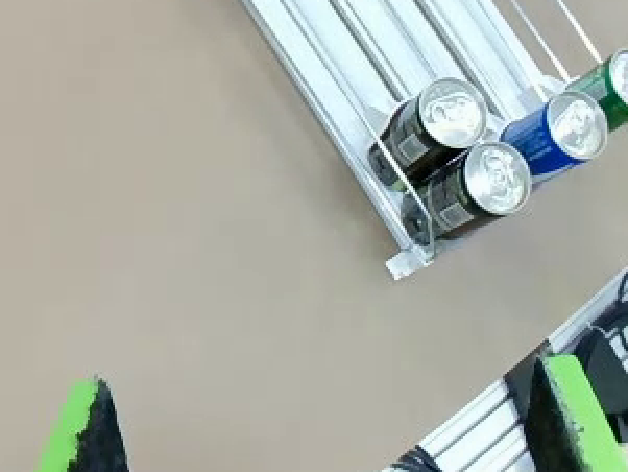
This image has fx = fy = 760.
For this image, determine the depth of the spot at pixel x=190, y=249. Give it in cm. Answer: Somewhere near 56.6 cm.
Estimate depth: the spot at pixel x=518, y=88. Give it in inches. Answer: The depth is 26.1 in.
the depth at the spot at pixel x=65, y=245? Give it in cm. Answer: Roughly 54.1 cm.
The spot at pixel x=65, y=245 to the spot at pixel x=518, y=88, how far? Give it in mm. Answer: About 414 mm, straight-line.
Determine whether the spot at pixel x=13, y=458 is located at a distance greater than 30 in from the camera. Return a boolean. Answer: False
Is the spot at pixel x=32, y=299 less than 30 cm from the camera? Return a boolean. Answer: False
